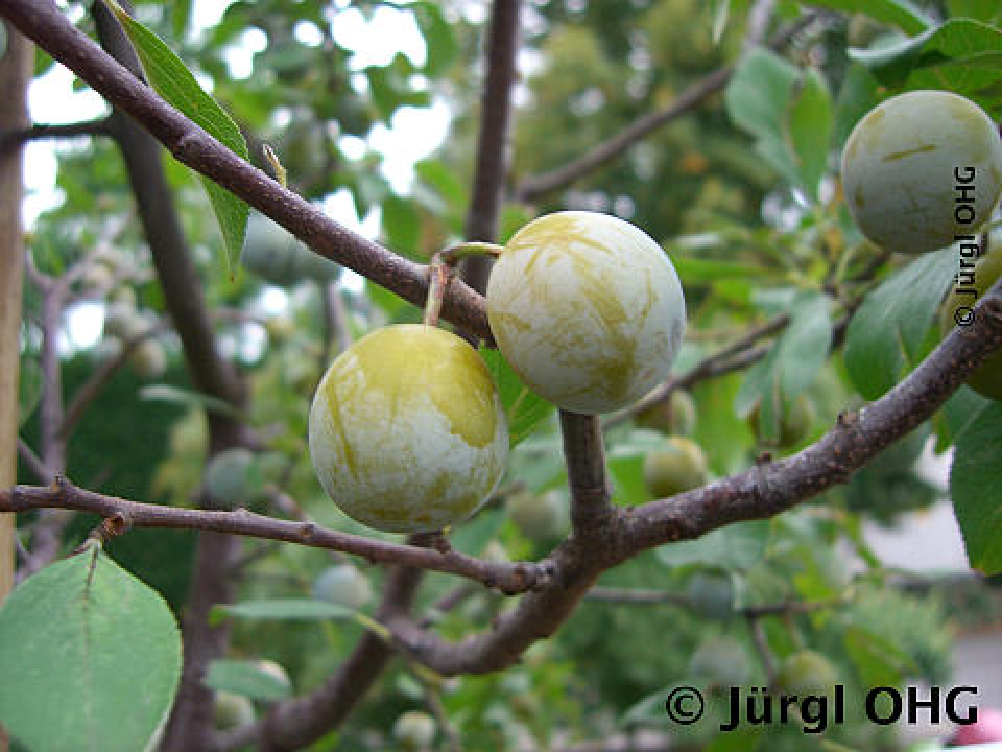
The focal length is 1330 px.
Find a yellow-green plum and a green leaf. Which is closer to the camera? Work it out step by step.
Yellow-green plum: at (408, 429), depth ≈ 18.1 cm
Green leaf: at (896, 322), depth ≈ 23.7 cm
Depths: 18.1 < 23.7
Answer: yellow-green plum
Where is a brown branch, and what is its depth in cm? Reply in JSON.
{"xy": [643, 126], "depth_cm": 49.7}
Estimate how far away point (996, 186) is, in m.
0.213
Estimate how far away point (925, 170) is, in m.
0.213
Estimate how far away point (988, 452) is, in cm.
22.5
